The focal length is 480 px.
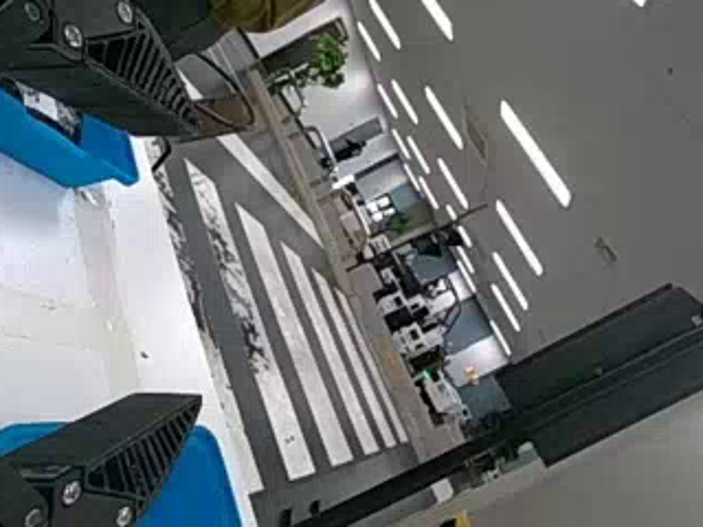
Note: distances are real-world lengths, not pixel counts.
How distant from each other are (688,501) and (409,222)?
5844 millimetres

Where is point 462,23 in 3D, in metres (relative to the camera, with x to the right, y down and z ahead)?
(1.159, -2.514, 4.894)

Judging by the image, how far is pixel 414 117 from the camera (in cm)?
722.5

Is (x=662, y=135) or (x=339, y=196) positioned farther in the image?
(x=339, y=196)

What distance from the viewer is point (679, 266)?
3.171 meters

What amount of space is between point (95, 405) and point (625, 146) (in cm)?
351.5

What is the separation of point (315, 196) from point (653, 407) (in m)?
6.335

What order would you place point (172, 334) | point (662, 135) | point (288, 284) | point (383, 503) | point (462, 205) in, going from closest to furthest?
point (172, 334), point (383, 503), point (662, 135), point (288, 284), point (462, 205)

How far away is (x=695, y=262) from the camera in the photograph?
9.708ft

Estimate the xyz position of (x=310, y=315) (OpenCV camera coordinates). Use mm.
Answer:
(-385, 495, 4609)

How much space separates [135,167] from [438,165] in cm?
706.7

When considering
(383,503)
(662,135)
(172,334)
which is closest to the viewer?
(172,334)

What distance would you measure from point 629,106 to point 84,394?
3.330 m

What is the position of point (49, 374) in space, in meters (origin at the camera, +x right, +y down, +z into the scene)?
(-0.266, 0.098, 0.429)

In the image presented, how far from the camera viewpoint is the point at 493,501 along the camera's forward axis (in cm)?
216.2

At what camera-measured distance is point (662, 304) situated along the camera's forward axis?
1.579 metres

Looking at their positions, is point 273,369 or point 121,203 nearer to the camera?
point 121,203

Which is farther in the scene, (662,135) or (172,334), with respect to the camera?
(662,135)

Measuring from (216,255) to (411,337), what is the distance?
5.426 metres

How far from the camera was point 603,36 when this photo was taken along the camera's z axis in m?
2.806

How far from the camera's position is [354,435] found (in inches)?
159.71

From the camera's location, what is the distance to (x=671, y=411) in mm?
2131

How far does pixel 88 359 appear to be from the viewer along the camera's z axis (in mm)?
483
